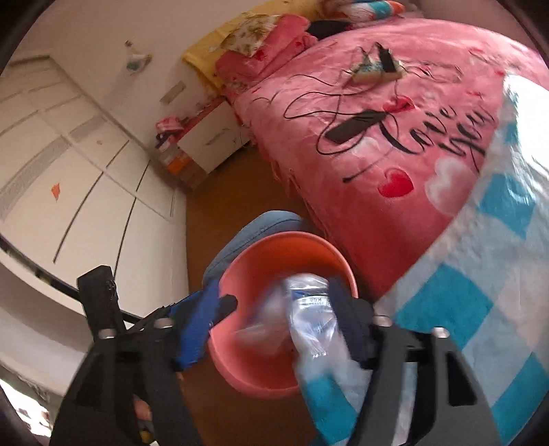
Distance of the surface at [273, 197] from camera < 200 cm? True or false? True.
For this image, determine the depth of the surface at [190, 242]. 143.0 cm.
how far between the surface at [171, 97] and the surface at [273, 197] 138.7 cm.
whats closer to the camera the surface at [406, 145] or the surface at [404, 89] The surface at [406, 145].
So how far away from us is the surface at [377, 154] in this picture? 30.9 cm.
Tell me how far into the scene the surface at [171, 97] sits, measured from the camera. 145.7 cm.
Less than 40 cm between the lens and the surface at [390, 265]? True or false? True.
